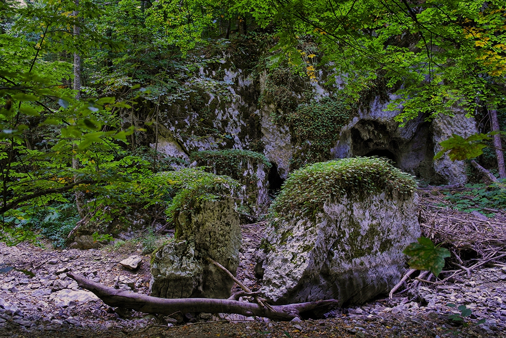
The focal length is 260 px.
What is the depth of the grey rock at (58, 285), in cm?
406.6
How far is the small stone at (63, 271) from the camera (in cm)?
444.7
